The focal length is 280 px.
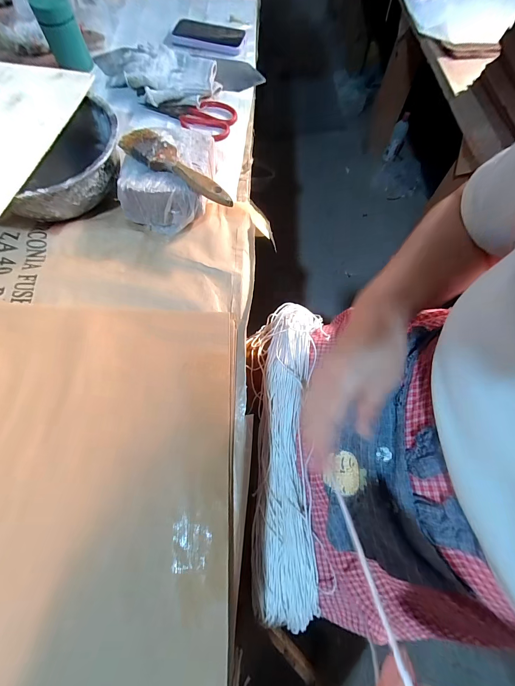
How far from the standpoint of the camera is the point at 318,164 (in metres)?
1.384

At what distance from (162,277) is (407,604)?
474 millimetres

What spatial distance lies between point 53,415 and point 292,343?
0.308m

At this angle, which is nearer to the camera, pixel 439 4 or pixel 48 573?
pixel 48 573

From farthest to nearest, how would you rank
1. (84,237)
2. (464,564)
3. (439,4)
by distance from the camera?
1. (439,4)
2. (84,237)
3. (464,564)

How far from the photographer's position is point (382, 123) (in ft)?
3.964

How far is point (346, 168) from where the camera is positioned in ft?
4.525

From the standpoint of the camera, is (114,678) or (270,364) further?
(270,364)

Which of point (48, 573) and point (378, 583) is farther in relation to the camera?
point (378, 583)

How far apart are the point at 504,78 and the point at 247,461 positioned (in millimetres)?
1051

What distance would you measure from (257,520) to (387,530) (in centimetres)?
21.3

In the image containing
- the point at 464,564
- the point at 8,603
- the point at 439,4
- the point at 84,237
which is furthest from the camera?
the point at 439,4

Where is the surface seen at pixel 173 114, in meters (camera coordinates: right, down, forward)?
(-0.158, -0.425, 0.536)

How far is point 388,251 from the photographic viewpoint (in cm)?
138.4

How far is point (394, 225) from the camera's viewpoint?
4.476 feet

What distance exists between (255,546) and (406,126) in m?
1.640

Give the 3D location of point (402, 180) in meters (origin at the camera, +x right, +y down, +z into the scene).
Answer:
(0.638, -0.718, 1.282)

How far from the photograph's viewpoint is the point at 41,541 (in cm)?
25.7

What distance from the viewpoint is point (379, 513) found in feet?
0.807

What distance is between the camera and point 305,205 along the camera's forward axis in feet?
4.583

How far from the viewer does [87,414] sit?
0.300 meters

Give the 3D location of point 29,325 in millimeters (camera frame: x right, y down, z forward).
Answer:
(-255, -19, 314)
